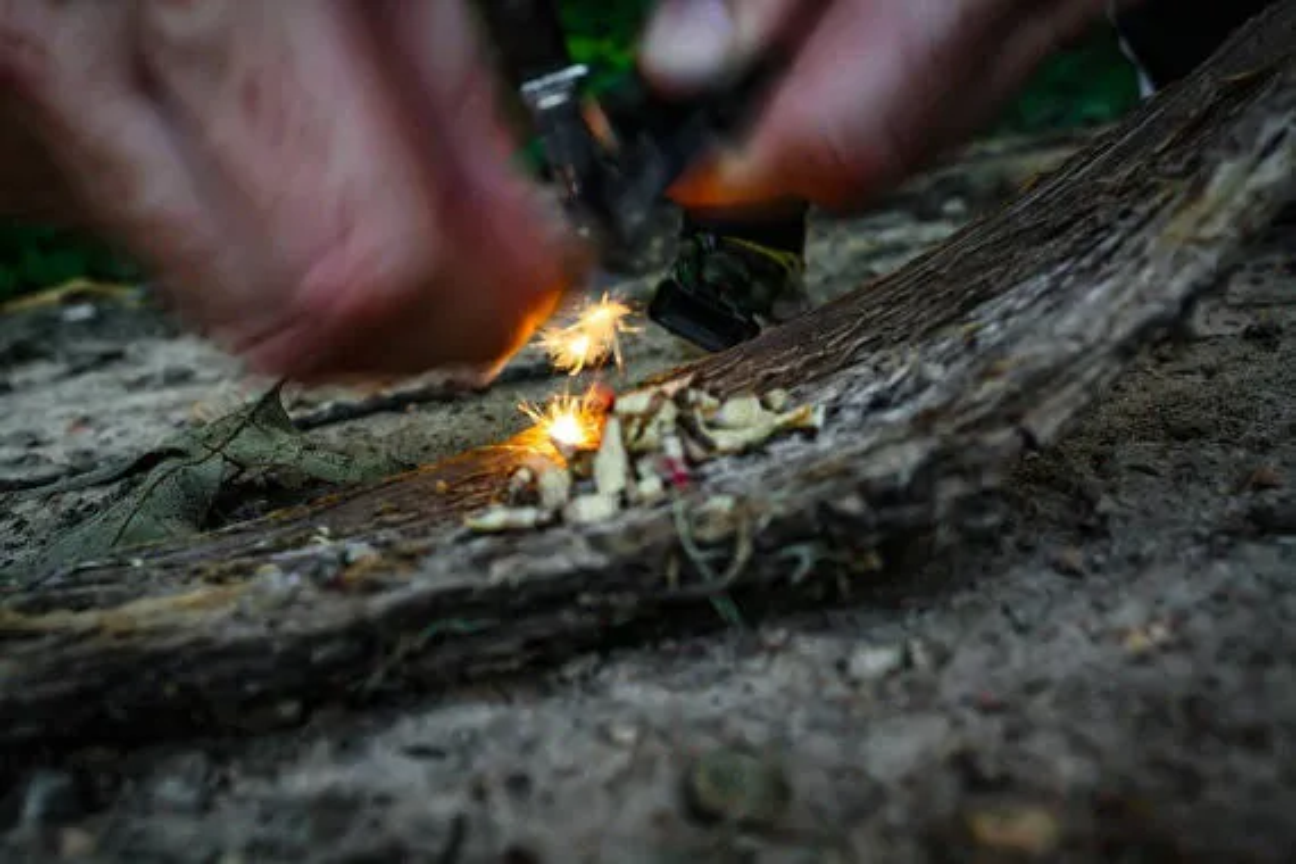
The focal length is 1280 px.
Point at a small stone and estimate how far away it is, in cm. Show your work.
Position in the image: (737, 787)
Edges: (685, 783), (790, 794)
Apparent span = √((790 - 685)² + (794 - 783)²) = 106 px
True span ≈ 2.3 cm
Distance from the camera = focal length · true span / apparent span = 1280 · 2.3 / 106 = 27.8 cm
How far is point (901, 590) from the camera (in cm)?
32.7
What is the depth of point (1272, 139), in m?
0.311
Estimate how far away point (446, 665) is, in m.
0.312
